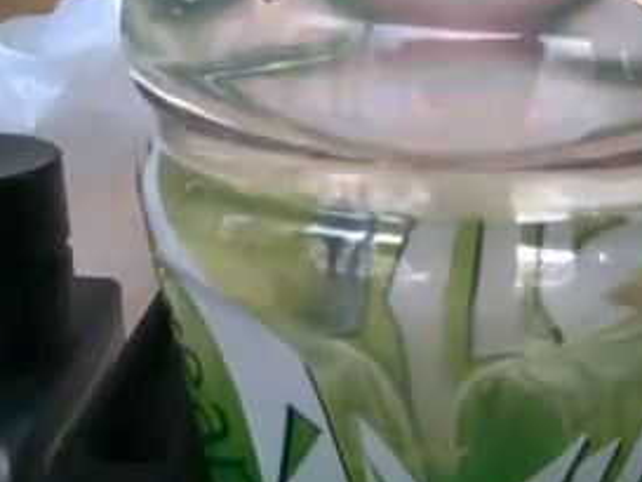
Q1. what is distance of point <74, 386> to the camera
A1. That's 14.1 centimetres.

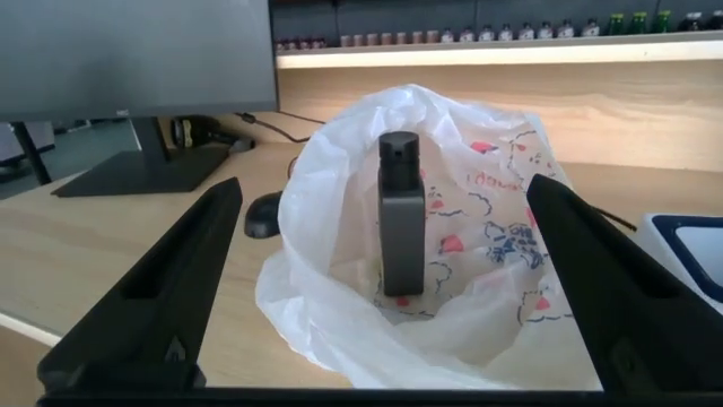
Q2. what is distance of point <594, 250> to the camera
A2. That's 9.0 centimetres.

